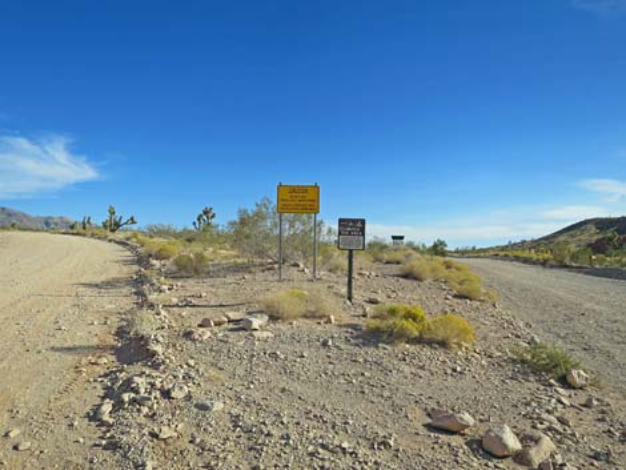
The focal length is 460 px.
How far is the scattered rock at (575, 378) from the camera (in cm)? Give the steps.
Edges: (565, 377), (589, 377)
Real span ≈ 35.3 cm
Apparent span = 589 - 565 = 24 px
Depth = focal length × real span / apparent span = 460 × 35.3 / 24 = 676.6 cm
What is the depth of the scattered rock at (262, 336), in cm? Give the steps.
Edges: (251, 336), (274, 334)
Real span ≈ 37.8 cm
Apparent span = √((274 - 251)² + (336 - 334)²) = 23 px
Depth = focal length × real span / apparent span = 460 × 37.8 / 23 = 756.0 cm
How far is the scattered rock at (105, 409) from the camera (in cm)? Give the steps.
Edges: (107, 400), (100, 421)
Real span ≈ 24.4 cm
Apparent span = √((107 - 100)² + (421 - 400)²) = 22 px
Depth = focal length × real span / apparent span = 460 × 24.4 / 22 = 510.2 cm
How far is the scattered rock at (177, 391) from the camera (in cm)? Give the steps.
Edges: (168, 391), (188, 391)
Real span ≈ 24.2 cm
Apparent span = 188 - 168 = 20 px
Depth = focal length × real span / apparent span = 460 × 24.2 / 20 = 556.6 cm
